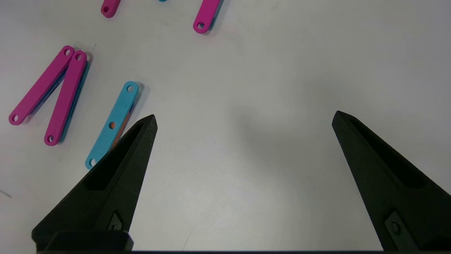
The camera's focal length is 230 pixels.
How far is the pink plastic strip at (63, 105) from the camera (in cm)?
30.0
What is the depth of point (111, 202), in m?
0.075
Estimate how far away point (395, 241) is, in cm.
7.7
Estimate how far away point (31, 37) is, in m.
0.331
